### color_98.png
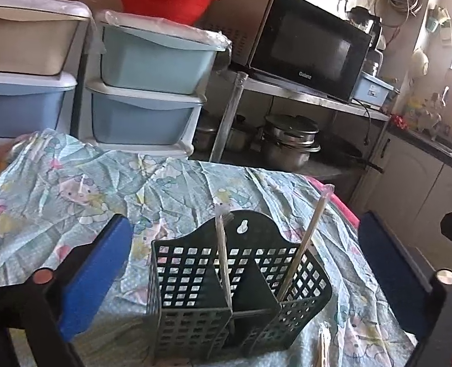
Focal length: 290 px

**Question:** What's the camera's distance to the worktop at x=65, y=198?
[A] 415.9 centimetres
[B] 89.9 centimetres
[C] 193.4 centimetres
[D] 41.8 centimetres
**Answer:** D

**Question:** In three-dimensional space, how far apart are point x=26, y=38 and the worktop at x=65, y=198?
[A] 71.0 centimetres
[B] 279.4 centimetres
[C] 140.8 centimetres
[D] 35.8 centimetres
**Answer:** D

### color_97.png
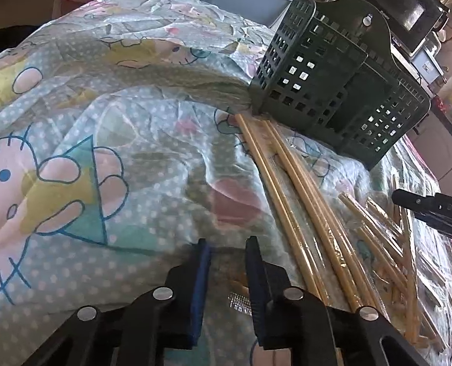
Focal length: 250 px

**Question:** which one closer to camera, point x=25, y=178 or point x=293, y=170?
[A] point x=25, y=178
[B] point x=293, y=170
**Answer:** A

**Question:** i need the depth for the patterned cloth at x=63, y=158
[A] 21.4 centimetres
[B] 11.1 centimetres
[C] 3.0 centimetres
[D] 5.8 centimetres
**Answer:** B

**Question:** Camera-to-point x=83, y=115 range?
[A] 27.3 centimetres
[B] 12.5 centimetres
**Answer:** B

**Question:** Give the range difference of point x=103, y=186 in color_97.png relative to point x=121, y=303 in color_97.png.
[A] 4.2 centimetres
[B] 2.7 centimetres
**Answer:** B

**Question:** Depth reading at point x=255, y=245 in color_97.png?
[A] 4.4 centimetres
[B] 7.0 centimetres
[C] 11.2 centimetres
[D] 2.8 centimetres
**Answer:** C

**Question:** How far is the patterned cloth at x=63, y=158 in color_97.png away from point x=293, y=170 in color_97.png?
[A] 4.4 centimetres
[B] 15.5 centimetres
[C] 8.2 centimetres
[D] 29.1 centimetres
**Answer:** B

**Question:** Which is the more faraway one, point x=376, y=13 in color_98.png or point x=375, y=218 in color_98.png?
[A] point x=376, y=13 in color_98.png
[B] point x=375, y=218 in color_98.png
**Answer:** A

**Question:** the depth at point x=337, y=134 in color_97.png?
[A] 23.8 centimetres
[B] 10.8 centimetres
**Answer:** A

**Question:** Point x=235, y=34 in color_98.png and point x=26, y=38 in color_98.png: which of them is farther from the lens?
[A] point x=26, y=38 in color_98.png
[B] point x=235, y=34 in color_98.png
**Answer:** B

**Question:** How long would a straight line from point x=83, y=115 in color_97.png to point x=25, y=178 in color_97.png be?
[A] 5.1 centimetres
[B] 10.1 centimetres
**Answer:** A

